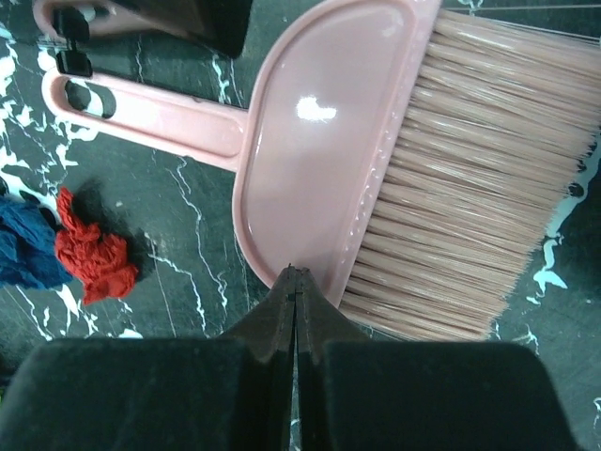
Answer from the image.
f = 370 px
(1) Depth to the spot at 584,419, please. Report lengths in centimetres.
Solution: around 16.6 centimetres
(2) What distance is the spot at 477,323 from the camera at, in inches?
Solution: around 5.8 inches
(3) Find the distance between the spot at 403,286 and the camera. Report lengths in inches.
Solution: around 5.8 inches
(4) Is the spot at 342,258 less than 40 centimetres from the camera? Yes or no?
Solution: yes
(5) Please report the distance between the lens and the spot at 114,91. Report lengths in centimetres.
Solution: around 13.7 centimetres
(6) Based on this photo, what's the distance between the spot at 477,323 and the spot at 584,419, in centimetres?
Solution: around 7.8 centimetres
